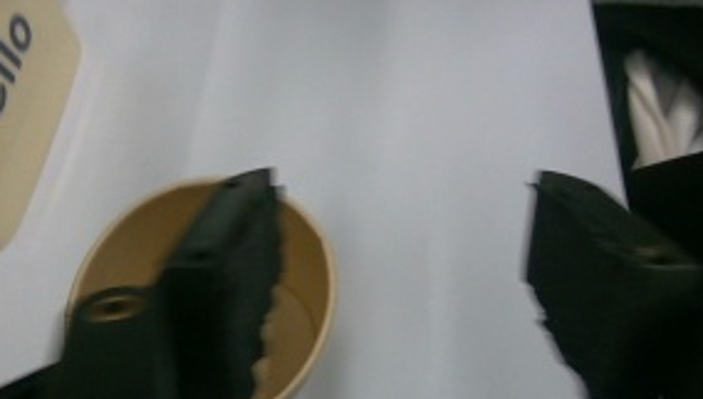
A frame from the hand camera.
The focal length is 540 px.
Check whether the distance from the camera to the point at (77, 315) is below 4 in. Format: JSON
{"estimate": true}
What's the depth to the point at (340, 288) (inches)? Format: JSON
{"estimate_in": 9.1}
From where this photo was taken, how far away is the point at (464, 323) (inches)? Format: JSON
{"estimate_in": 8.9}
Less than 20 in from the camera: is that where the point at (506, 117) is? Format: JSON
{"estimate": true}
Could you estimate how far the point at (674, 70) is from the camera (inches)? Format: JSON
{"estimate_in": 12.2}
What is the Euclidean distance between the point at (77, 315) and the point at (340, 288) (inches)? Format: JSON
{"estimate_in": 6.6}
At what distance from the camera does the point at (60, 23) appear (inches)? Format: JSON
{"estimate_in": 10.3}
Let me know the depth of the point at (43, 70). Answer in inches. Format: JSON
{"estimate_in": 9.7}
